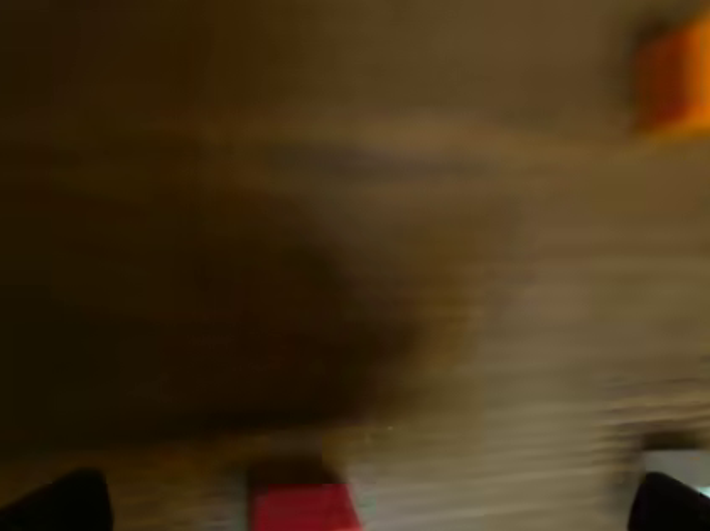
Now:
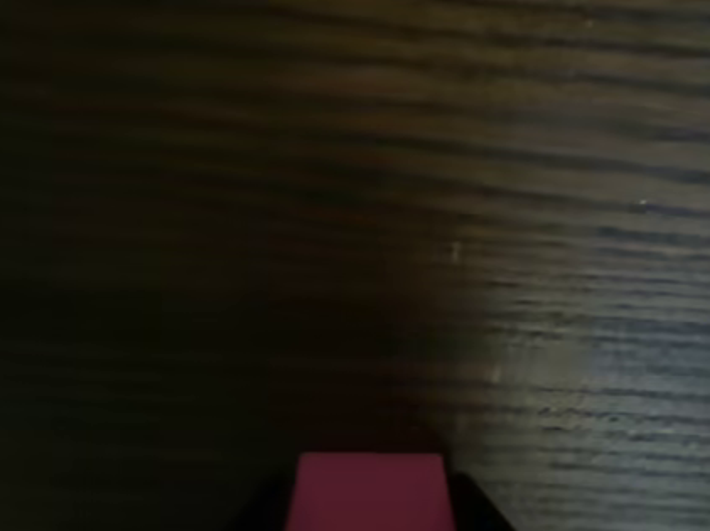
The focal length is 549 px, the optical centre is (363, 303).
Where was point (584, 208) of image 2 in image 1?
[407, 323]
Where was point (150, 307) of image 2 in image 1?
[151, 418]
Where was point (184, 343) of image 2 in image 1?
[175, 438]
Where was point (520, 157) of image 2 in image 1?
[366, 299]
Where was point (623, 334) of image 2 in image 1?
[444, 393]
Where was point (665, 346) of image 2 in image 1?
[470, 396]
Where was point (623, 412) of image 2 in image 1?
[454, 440]
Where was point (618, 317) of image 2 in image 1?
[439, 383]
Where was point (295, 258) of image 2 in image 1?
[241, 375]
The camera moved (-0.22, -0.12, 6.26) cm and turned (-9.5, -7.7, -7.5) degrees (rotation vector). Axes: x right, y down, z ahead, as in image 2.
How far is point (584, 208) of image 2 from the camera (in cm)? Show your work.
In image 1: (407, 323)
Lens distortion: small
Corrected for the turn = (407, 323) rotated by (9.5, 7.7, 7.5) degrees = (486, 242)
Disparity in x = 486 - 584 = -98 px
Pixels from centre = 486 - 363 = 123 px
Depth = (focal length × move right - pixels from centre × move ahead) / disparity = (549 × (-0.22) - 123 × 6.26) / (-98) = (-120.78 - 769.98) / (-98) = -890.76 / (-98) = 9.1 cm
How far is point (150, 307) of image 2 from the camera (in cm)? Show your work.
In image 1: (151, 418)
Lens distortion: small
Corrected for the turn = (151, 418) rotated by (9.5, 7.7, 7.5) degrees = (228, 301)
Disparity in x = 228 - 150 = 78 px
Pixels from centre = 228 - 363 = -135 px
Depth = (focal length × move right - pixels from centre × move ahead) / disparity = (549 × (-0.22) - (-135) × 6.26) / 78 = (-120.78 - (-845.1)) / 78 = 724.32 / 78 = 9.3 cm
